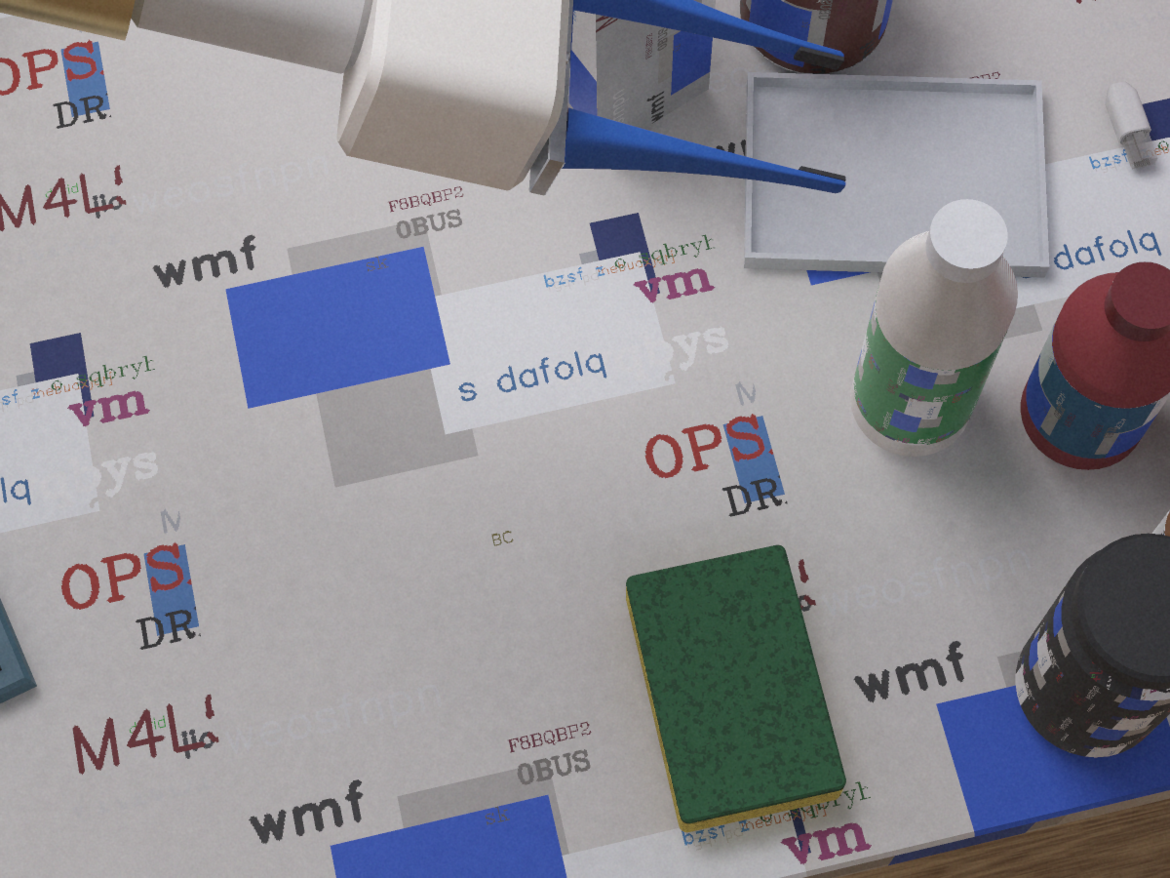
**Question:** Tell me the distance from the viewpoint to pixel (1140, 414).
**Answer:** about 90 centimeters

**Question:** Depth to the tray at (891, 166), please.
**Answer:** about 102 centimeters

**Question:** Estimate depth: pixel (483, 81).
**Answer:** about 66 centimeters

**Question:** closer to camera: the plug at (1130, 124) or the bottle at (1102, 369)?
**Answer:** the bottle

